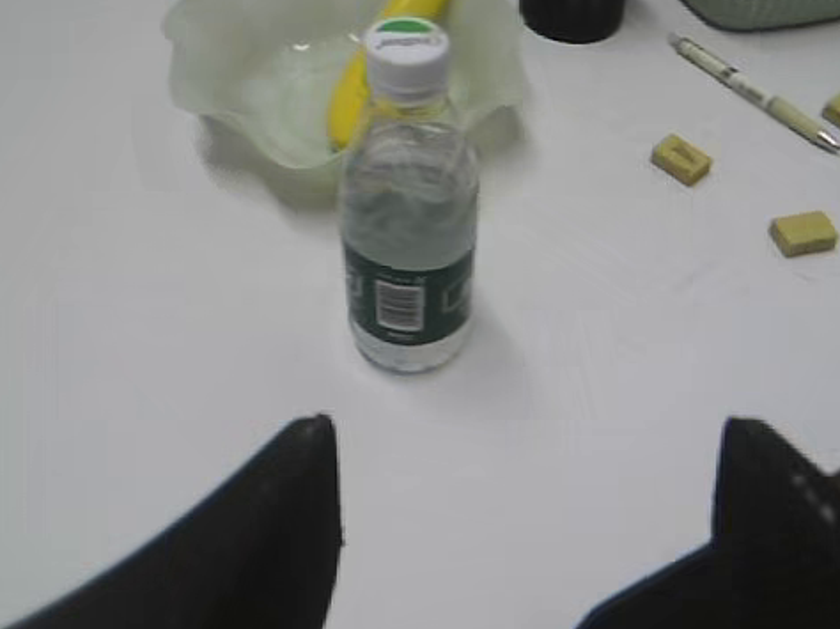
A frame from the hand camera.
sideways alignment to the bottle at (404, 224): left: 1.7 inches
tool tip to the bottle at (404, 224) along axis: 8.9 inches
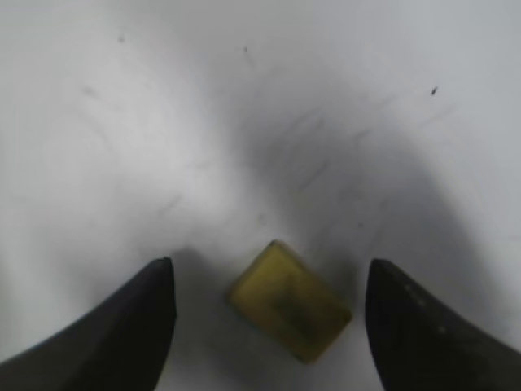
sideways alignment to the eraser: right: 0.2 inches
